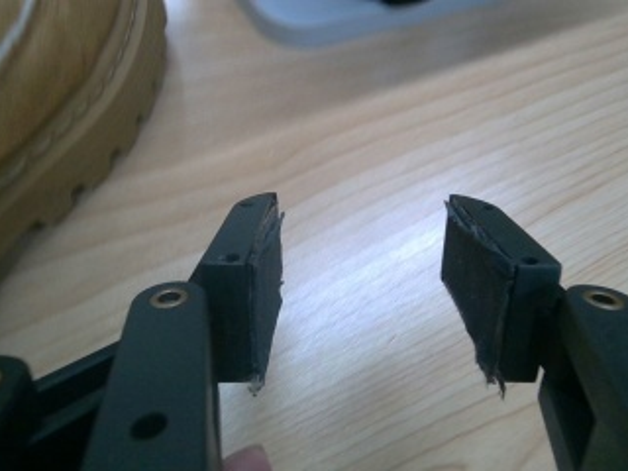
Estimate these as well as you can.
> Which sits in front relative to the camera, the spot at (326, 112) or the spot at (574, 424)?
spot at (574, 424)
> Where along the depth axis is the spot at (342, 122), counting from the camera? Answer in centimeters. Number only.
18.8
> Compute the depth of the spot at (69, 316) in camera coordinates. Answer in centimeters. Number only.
13.5
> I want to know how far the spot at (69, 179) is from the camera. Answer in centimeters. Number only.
14.3
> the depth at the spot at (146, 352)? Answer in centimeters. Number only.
6.3
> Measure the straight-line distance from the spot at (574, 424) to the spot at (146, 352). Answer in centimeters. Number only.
6.8
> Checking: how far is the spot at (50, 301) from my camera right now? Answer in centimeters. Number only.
13.7
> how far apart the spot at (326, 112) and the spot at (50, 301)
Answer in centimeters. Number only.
12.8
